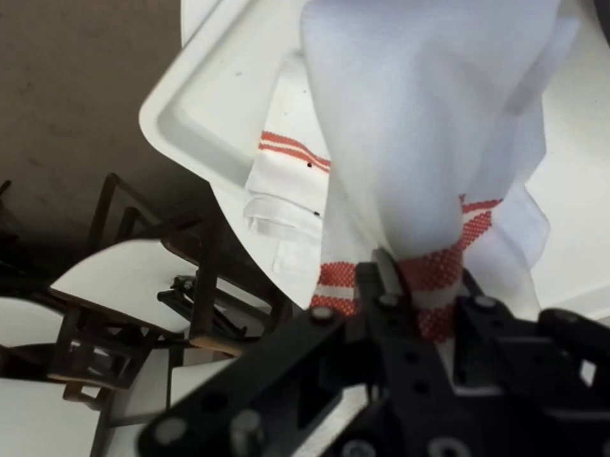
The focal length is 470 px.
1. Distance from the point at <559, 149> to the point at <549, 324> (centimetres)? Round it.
roughly 28 cm
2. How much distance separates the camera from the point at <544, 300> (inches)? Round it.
20 in, roughly.
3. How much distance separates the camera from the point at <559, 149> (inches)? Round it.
About 14 in from the camera.
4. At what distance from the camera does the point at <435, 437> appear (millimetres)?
Looks like 73 mm.
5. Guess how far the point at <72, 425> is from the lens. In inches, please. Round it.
Its depth is about 83 in.
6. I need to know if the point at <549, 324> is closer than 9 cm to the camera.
no
